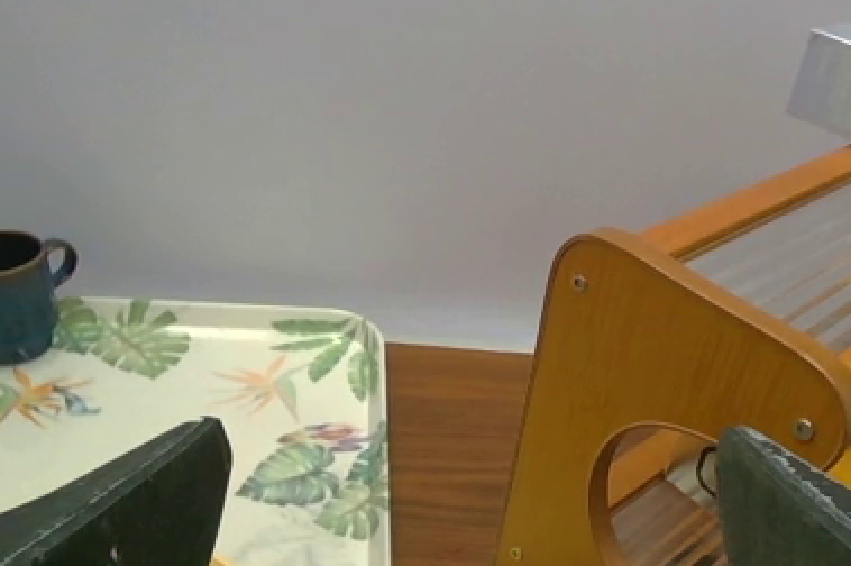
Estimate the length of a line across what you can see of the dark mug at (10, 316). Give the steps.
Actual size ≈ 9.3 cm
Edge pixels: (10, 232), (10, 362)
Size in pixels = 362 − 232 = 130 px
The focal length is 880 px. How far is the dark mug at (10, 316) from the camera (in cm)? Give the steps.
Depth = focal length × actual size ÷ size in pixels = 880 × 9.3 ÷ 130 = 63.0 cm
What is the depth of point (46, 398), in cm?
59.7
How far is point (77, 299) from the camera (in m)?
0.676
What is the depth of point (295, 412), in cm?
62.7
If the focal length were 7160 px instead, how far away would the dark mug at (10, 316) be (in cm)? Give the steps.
Depth = focal length × actual size ÷ size in pixels = 7160 × 9.3 ÷ 130 = 512.2 cm
